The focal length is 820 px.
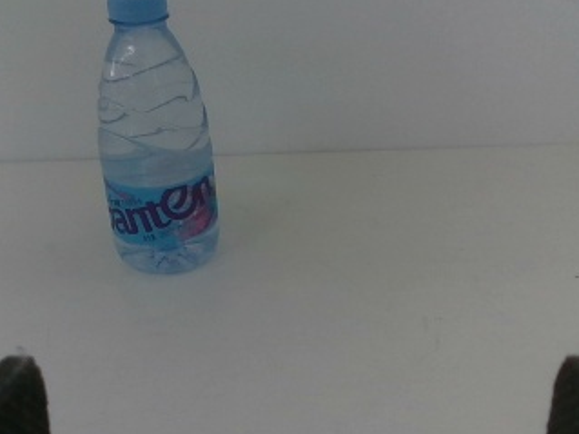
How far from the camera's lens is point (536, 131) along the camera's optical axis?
654 millimetres

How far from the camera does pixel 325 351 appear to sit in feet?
1.40

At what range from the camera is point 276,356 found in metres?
0.42

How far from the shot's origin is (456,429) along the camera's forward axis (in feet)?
1.23

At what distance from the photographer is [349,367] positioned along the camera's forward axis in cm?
41.6

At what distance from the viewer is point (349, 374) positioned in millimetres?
410

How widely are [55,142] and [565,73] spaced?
0.40 m

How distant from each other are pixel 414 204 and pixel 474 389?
0.20 meters

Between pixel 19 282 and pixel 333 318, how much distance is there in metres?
0.19

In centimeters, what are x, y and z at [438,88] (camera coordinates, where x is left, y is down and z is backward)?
(-11.5, -9.9, -63.7)

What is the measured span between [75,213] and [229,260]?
0.444 ft

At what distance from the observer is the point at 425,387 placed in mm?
401

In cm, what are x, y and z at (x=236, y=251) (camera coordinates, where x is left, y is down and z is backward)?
(3.4, 2.2, -52.2)

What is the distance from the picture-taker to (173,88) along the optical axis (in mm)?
454

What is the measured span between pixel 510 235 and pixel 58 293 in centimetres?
28.4

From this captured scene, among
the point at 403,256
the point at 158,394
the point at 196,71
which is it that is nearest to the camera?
the point at 158,394

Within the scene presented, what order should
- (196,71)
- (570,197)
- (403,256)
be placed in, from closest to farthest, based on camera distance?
(403,256) → (570,197) → (196,71)

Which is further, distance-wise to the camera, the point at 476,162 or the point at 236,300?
the point at 476,162

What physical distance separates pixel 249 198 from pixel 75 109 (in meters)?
0.17

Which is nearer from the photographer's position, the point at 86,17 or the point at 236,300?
the point at 236,300

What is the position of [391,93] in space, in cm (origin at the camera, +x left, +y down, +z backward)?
(-7.9, -9.6, -64.1)

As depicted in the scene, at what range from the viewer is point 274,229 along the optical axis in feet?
1.79

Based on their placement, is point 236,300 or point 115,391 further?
point 236,300
